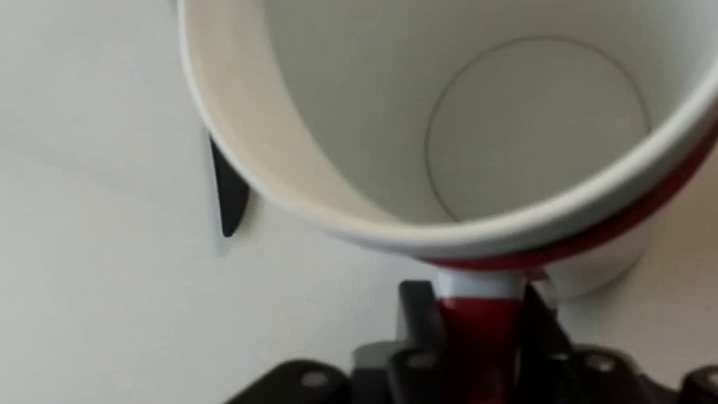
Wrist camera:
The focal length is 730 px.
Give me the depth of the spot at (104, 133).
31.2 centimeters

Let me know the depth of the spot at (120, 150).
30.7 centimeters

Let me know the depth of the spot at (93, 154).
31.2 centimeters

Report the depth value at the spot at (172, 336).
28.0 centimeters

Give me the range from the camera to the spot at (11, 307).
31.0 centimeters

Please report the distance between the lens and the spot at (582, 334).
23.1 centimeters

